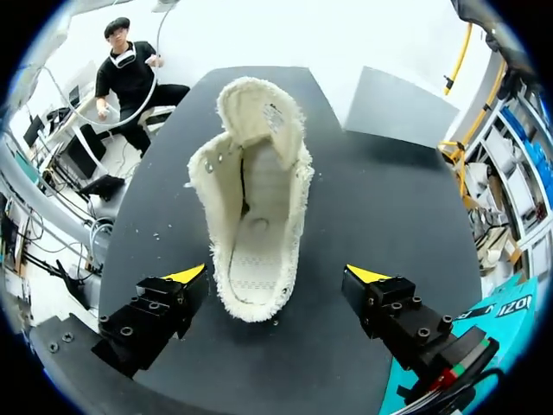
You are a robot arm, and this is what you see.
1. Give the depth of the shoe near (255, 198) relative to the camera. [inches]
8.9 in.
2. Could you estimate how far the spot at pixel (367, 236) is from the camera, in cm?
21.1 cm.
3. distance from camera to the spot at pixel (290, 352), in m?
0.145 m.
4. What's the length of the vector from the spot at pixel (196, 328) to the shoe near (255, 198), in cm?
17.2 cm.
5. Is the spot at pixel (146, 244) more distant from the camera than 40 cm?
No.
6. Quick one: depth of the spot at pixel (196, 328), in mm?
152 mm.
